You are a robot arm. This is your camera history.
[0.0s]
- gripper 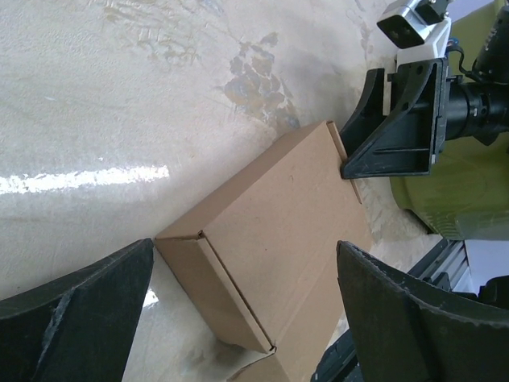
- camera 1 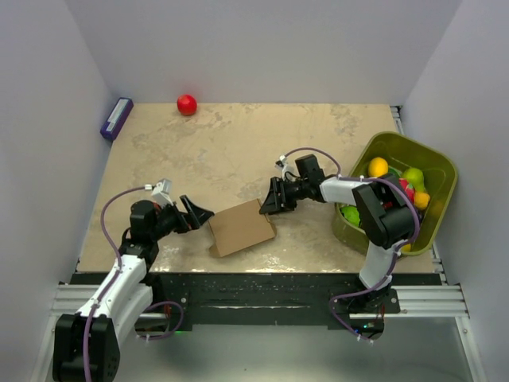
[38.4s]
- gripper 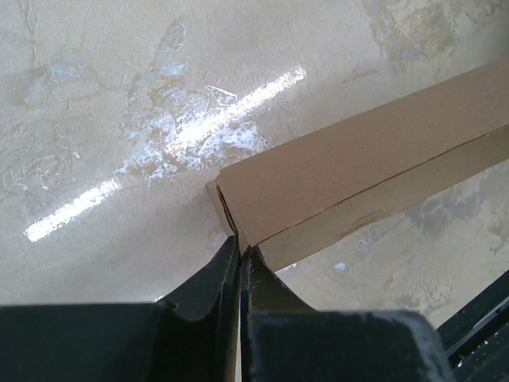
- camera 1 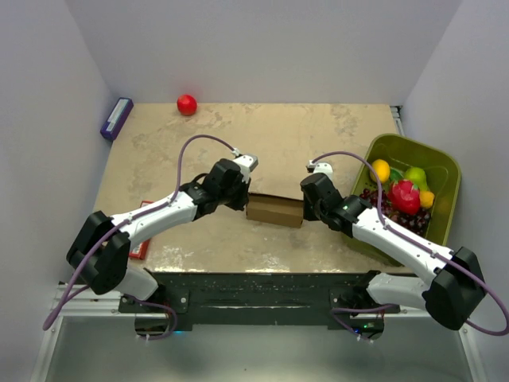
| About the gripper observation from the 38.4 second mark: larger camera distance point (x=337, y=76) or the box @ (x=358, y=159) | point (x=337, y=76) |
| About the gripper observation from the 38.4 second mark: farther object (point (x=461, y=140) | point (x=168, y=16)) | point (x=168, y=16) |
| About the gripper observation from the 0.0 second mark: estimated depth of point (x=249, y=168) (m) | 0.258 |
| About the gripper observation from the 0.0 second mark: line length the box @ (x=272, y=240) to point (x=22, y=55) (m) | 0.178 |
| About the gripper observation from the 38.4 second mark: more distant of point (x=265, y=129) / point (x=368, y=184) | point (x=265, y=129) |
